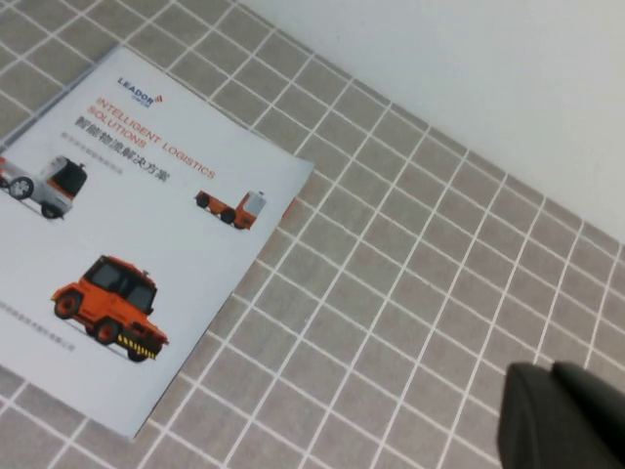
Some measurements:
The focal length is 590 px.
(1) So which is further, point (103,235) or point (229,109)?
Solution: Point (229,109)
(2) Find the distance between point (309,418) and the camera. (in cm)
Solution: 45.9 cm
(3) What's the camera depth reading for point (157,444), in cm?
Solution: 41.8 cm
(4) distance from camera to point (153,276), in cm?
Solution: 47.1 cm
